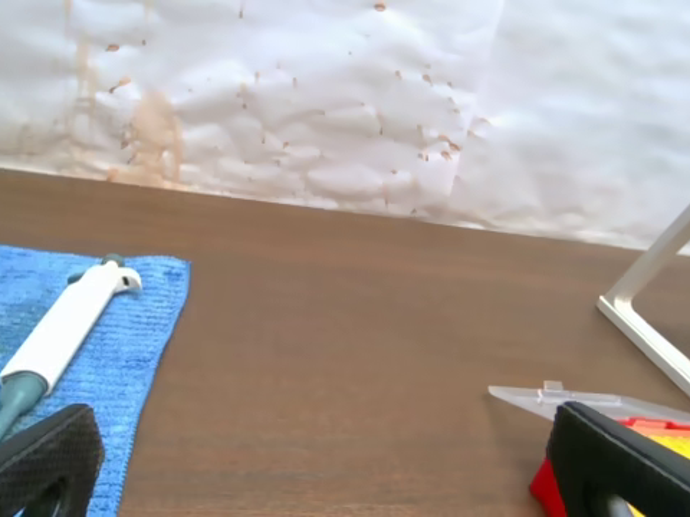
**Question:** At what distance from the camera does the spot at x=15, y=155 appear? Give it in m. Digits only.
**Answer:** 0.537

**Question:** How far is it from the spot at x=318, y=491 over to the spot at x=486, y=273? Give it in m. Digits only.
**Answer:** 0.362

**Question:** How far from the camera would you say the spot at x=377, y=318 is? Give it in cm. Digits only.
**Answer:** 43.4

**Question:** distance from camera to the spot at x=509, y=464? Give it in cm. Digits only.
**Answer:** 32.0

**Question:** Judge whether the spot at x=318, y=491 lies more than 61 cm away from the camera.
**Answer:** no

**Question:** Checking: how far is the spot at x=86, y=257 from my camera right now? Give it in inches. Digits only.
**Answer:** 16.2

